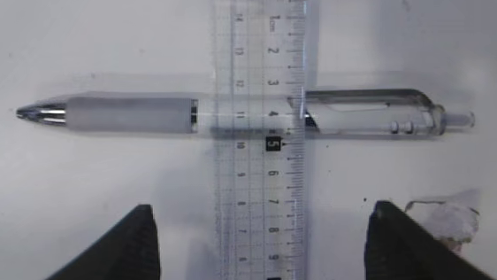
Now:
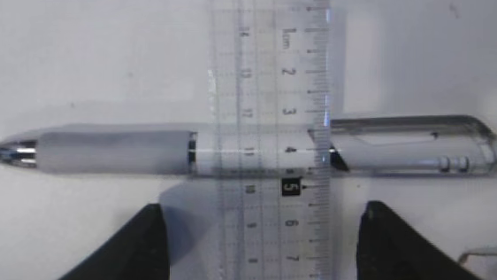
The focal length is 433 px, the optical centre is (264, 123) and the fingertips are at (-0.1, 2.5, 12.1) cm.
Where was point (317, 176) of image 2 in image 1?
[294, 135]
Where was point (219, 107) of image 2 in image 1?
[217, 78]
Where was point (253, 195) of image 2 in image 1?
[243, 150]
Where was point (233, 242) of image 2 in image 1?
[225, 188]
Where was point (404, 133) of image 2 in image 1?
[364, 102]
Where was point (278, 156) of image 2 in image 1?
[263, 118]
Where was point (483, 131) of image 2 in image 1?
[425, 102]
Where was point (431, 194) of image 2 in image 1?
[384, 153]
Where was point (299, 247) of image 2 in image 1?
[279, 192]
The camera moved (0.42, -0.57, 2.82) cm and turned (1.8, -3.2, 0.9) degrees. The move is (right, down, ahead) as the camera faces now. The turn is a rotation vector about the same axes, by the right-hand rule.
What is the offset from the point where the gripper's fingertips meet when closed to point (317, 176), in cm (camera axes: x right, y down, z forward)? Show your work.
Match in image 1: (294, 135)
Lens distortion: small
With the camera's turn undone = (294, 135) rotated by (-1.8, 3.2, -0.9) degrees = (319, 148)
Parallax in y = 148 - 176 = -28 px
Pixels from centre = 148 - 123 = 25 px
Depth = (focal length × move down - pixels from centre × move ahead) / parallax = (433 × (-0.57) - 25 × 2.82) / (-28) = (-246.81 - 70.5) / (-28) = -317.31 / (-28) = 11.3 cm
Right of the camera = (x - centre x) × depth / focal length = (317 - 264) × 11.3 / 433 = 1.4 cm
Down from the camera = (y - centre y) × depth / focal length = (176 - 123) × 11.3 / 433 = 1.4 cm
Offset = (right, down, depth) - fingertips = (1.4, 1.4, 11.3) - (-0.1, 2.5, 12.1) = (1.5, -1.1, -0.8) cm
Is that point where the fingertips would close? maybe
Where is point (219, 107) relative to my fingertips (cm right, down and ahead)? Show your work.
Match in image 1: (217, 78)
Lens distortion: small
With the camera's turn undone = (217, 78) rotated by (-1.8, 3.2, -0.9) degrees = (241, 92)
Parallax in x = 241 - 219 = 22 px
Pixels from centre = 241 - 264 = -23 px
Depth = (focal length × move right - pixels from centre × move ahead) / parallax = (433 × 0.42 - (-23) × 2.82) / 22 = (181.86 - (-64.86)) / 22 = 246.72 / 22 = 11.2 cm
Right of the camera = (x - centre x) × depth / focal length = (219 - 264) × 11.2 / 433 = -1.2 cm
Down from the camera = (y - centre y) × depth / focal length = (107 - 123) × 11.2 / 433 = -0.4 cm
Offset = (right, down, depth) - fingertips = (-1.2, -0.4, 11.2) - (-0.1, 2.5, 12.1) = (-1.1, -2.9, -0.9) cm
Is that point where the fingertips would close? no
